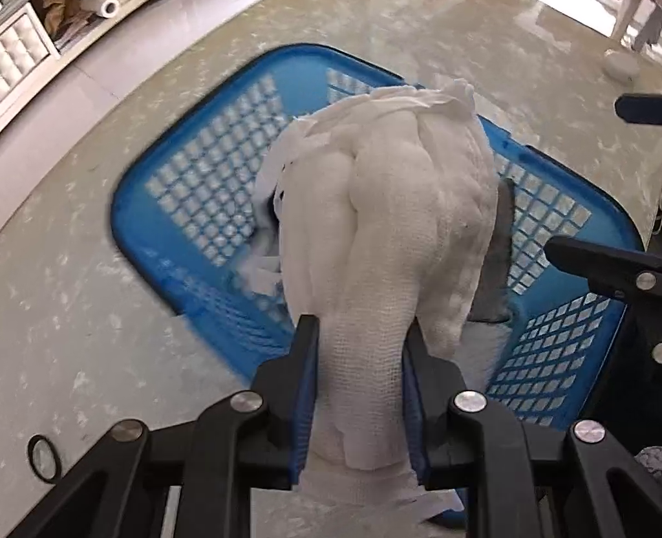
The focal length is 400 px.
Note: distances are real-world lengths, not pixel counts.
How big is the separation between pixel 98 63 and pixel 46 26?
32.3 centimetres

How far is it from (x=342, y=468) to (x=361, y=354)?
45 millimetres

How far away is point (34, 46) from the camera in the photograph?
0.965 meters

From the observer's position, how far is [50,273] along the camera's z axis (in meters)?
0.342

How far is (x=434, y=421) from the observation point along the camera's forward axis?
77mm

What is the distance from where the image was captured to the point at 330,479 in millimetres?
121

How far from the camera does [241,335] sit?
0.183 metres

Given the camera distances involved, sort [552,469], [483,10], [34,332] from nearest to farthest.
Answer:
[552,469]
[34,332]
[483,10]

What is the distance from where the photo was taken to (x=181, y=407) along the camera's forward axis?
0.936 ft

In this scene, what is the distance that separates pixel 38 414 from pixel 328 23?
56.1 cm

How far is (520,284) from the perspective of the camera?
0.265 m

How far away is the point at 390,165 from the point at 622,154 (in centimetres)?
38.1

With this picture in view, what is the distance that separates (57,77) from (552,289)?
1.705 m

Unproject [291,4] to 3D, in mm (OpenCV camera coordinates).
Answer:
(-61, -371, 471)

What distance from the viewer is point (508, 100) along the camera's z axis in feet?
1.213

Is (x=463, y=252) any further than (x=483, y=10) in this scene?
No

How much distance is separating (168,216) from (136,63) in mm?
1256

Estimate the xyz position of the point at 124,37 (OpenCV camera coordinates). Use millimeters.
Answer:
(-828, -868, 1201)

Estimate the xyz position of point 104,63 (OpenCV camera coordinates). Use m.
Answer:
(-0.860, -0.728, 1.152)

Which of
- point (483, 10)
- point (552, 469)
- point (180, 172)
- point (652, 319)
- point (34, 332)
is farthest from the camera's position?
point (483, 10)

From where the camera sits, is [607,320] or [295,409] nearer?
[295,409]

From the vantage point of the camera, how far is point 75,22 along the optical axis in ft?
3.643

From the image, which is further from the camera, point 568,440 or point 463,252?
point 463,252
